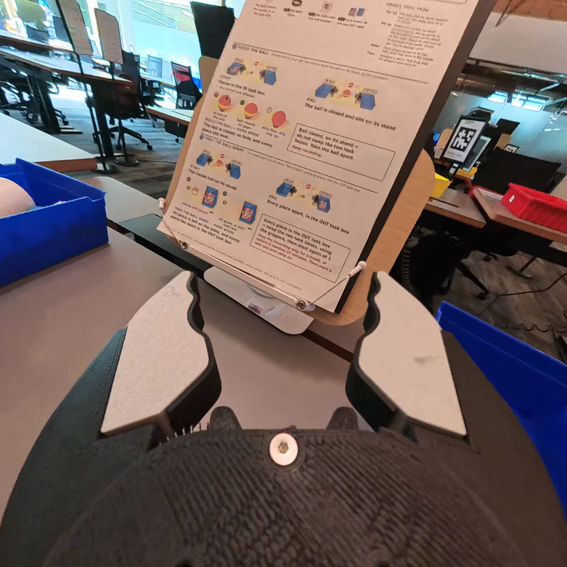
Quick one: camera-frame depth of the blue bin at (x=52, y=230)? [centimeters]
Roughly 37 centimeters.
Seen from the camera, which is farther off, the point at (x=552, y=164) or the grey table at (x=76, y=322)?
I'd go with the point at (x=552, y=164).
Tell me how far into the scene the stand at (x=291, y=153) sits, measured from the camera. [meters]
Maybe 0.31 meters.
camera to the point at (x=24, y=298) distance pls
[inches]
That's 13 inches.
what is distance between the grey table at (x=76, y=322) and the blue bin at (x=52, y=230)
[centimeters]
That's roughly 16 centimeters.
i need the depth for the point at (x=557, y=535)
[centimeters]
Maybe 4 centimeters.
